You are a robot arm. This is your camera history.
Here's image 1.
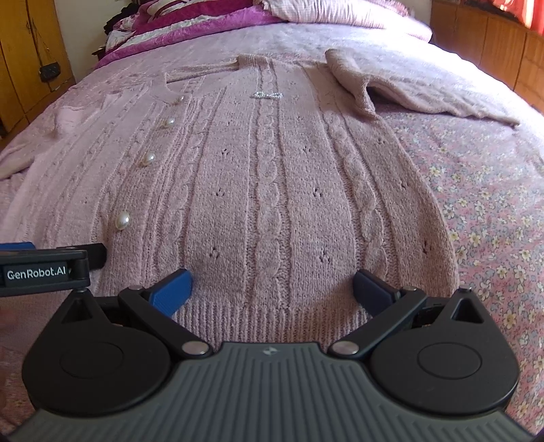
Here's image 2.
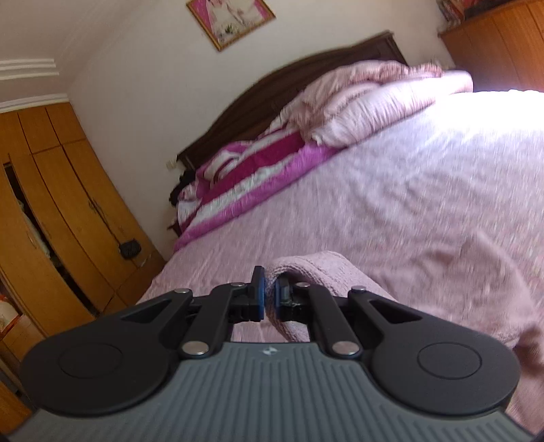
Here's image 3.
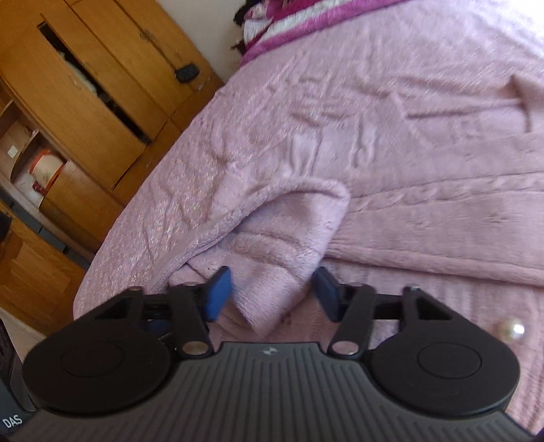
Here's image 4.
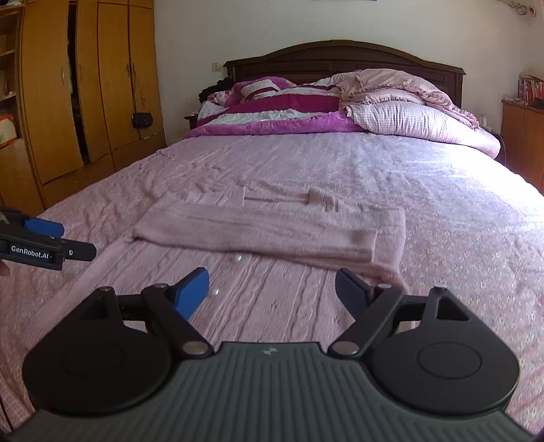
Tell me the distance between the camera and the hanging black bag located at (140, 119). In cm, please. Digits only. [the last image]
225.0
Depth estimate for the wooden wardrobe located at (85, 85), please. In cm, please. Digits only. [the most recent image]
150.7
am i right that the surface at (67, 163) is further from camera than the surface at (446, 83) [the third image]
Yes
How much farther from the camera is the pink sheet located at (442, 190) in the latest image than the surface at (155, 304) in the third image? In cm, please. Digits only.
46.2
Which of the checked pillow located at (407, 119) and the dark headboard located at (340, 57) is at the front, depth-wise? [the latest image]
checked pillow
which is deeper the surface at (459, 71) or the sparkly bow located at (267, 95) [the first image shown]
surface at (459, 71)
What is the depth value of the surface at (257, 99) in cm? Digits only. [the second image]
187.8
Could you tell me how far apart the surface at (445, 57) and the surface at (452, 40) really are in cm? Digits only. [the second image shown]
21.6
